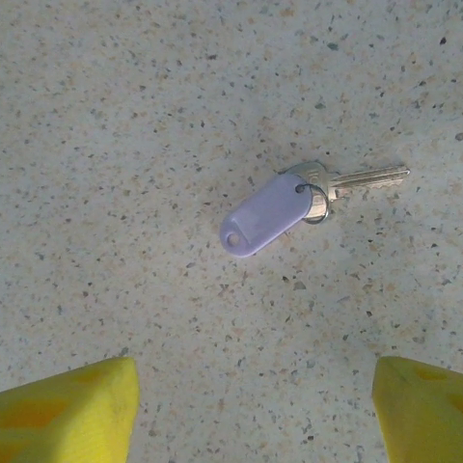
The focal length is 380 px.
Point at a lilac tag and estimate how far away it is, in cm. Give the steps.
Location: (265, 214)
Edges: (223, 246), (297, 191)
Size in pixels = sqrt((297 - 223)^2 + (246 - 191)^2) = 92 px
Real size ≈ 4.3 cm
Depth = focal length * real size / size in pixels = 380 * 4.3 / 92 = 17.8 cm
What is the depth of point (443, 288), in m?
0.152
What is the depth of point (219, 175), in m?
0.182
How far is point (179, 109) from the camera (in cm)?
18.8
